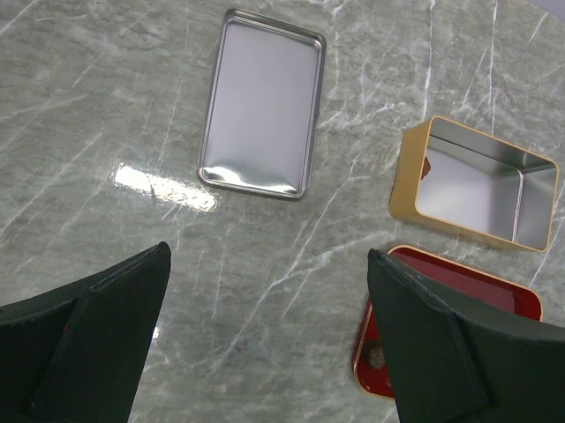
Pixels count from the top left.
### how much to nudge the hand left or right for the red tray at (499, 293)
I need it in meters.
0.286 to the right

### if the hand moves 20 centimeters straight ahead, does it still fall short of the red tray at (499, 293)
No

